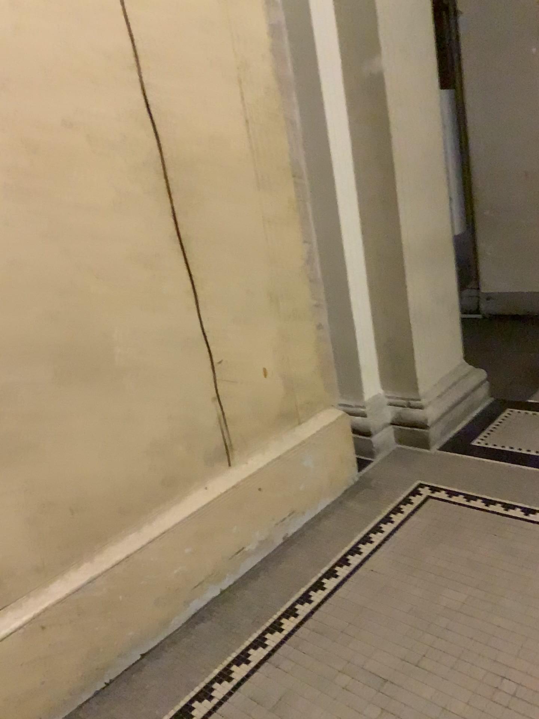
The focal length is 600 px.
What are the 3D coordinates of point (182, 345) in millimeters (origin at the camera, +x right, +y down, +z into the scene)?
(-303, -22, 2113)

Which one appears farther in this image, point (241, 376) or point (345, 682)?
point (241, 376)

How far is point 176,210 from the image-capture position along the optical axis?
6.76 feet

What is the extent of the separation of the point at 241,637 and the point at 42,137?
1661 mm

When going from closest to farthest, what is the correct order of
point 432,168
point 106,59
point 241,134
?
1. point 106,59
2. point 241,134
3. point 432,168

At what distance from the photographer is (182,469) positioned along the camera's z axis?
2148 millimetres

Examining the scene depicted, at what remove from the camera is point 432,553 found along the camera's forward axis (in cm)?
221

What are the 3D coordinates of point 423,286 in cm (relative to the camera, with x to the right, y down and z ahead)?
(81, -34, 309)

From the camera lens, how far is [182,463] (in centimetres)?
215

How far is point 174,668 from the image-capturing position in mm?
1892

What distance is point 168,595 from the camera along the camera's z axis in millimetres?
2053

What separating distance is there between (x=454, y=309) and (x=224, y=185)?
5.89 feet

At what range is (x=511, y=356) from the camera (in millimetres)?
4254

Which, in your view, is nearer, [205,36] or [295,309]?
[205,36]

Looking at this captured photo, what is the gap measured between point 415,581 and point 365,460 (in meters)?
0.95

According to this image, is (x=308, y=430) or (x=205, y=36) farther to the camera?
(x=308, y=430)

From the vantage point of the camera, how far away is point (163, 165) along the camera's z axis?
2002mm

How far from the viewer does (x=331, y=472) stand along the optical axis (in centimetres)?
269

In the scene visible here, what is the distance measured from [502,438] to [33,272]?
236 centimetres

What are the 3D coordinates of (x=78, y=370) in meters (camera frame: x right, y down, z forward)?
(-0.58, 0.06, 1.82)

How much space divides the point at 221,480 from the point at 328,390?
2.49ft

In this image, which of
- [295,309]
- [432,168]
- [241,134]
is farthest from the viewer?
[432,168]

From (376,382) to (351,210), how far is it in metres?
0.89
